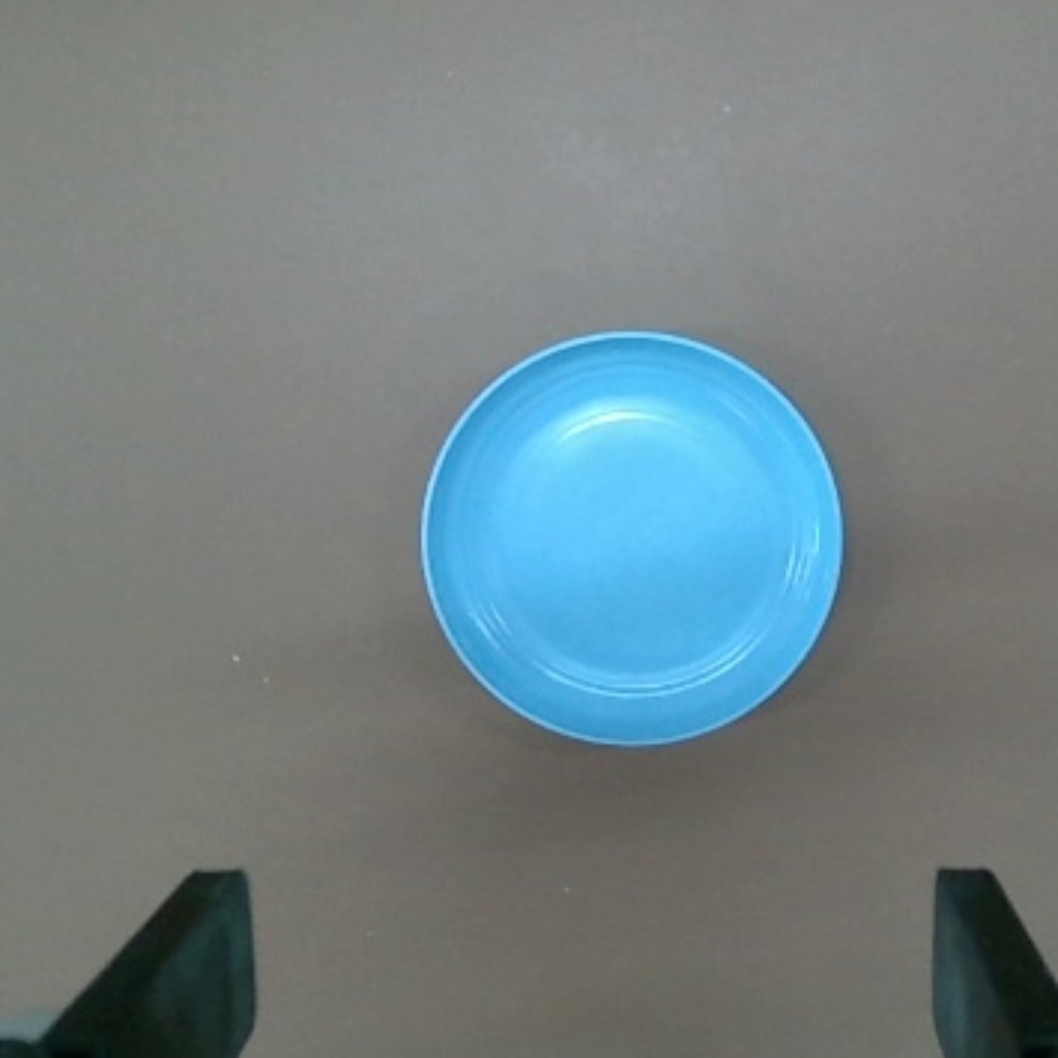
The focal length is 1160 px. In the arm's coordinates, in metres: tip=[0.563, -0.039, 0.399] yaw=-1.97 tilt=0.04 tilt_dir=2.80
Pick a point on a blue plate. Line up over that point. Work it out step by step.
Blue plate: at (632, 518)
Going straight down, the gripper lands at: (647, 481)
Error right in the picture ~ -0.007 m
Error up in the picture ~ -0.017 m
Picture right, in the arm's axes = (cos(yaw), sin(yaw)) = (cos(-1.97), sin(-1.97)) = (-0.389, -0.921)
Picture up, in the arm's axes = (-sin(yaw), cos(yaw)) = (0.921, -0.389)
Move = error right * picture right + error up * picture up = -0.007 * (-0.389, -0.921) + (-0.017) * (0.921, -0.389) = (-0.013, 0.013) m
Goal = tip + move = (0.563, -0.039) + (-0.013, 0.013) = (0.550, -0.026) m
Length of the move = sqrt((-0.013)**2 + 0.013**2) = 0.018 m
Already lined up (within 0.02 m)? 0.018 < 0.02, so yes
